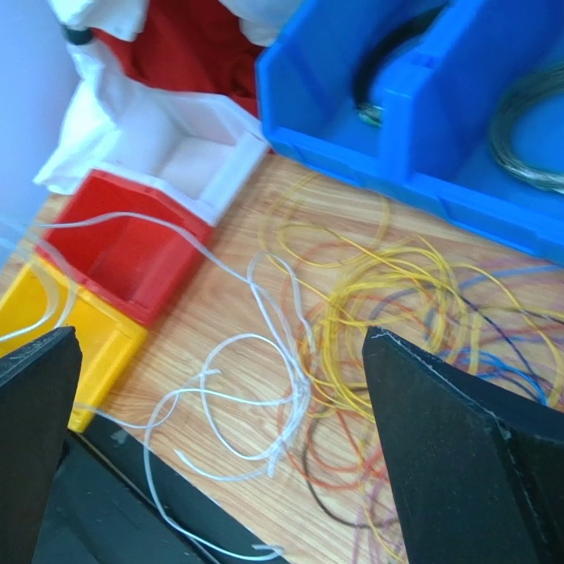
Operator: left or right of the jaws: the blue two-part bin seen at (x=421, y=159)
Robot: right
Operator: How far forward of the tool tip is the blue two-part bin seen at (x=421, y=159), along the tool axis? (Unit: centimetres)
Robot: 22.9
